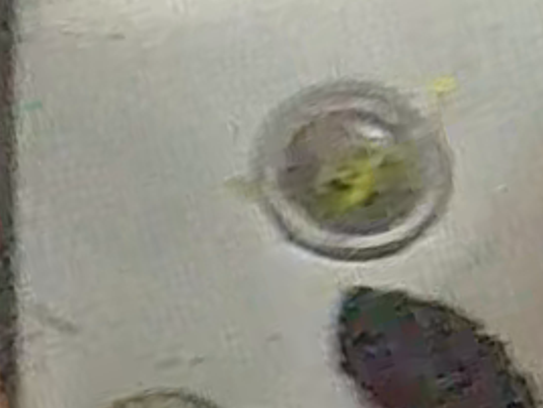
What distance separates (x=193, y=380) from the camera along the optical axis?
70.1 cm

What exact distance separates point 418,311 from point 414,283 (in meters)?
0.018

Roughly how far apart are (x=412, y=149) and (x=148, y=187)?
0.160 m

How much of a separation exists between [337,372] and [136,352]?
0.111 meters

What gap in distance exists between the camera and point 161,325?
2.334 ft

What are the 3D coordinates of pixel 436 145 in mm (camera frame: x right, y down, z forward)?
(99, -35, 768)

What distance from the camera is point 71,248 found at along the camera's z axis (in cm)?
72.1

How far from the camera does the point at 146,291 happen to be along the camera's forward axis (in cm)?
72.1

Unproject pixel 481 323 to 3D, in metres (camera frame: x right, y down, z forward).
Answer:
(0.116, 0.066, 0.712)

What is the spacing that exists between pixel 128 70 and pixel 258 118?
85mm

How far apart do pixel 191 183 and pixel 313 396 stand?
0.491 ft

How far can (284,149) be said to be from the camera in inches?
30.41

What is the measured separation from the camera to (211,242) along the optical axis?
2.448 feet

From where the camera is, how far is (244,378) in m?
0.704

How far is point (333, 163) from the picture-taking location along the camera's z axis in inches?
30.35

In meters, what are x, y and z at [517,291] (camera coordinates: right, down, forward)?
(0.142, 0.050, 0.744)

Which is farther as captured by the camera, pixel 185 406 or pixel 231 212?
pixel 231 212

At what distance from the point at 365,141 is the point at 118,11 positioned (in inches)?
6.83

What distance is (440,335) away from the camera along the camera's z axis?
708 mm

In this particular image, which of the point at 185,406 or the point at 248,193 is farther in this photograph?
the point at 248,193
